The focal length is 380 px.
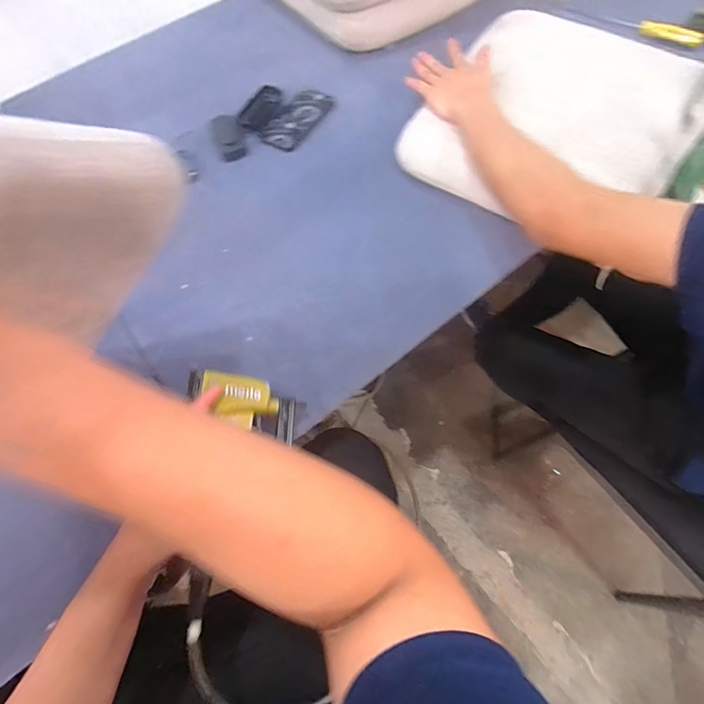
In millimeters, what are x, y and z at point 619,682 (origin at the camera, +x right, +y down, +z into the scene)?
(701, 867, 997)

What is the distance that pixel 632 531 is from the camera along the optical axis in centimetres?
107.4

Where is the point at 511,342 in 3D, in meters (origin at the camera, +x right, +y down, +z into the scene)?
(0.450, -0.026, 1.071)

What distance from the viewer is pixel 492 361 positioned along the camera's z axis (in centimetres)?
110.7

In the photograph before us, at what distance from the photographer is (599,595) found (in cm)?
105.9

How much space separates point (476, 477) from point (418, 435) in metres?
0.229

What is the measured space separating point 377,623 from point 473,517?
3.653ft

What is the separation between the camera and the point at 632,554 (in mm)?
1060

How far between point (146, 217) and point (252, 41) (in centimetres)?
84.3

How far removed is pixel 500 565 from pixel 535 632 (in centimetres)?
17.8

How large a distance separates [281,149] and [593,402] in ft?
2.774

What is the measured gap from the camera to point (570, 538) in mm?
1124

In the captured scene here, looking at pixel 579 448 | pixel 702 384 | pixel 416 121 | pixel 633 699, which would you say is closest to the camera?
pixel 702 384

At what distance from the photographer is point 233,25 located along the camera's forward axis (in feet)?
3.038

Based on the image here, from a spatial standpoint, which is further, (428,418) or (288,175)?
(428,418)

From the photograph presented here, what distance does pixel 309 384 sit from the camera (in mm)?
537

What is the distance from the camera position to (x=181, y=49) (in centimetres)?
88.6

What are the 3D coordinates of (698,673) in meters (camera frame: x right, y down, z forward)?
(0.984, 0.914, 1.079)

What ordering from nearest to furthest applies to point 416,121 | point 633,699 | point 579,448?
1. point 416,121
2. point 579,448
3. point 633,699

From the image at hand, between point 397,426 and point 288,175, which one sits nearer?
point 288,175

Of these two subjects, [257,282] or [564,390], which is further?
[564,390]

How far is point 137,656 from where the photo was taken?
1.778ft

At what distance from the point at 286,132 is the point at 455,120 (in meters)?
0.329
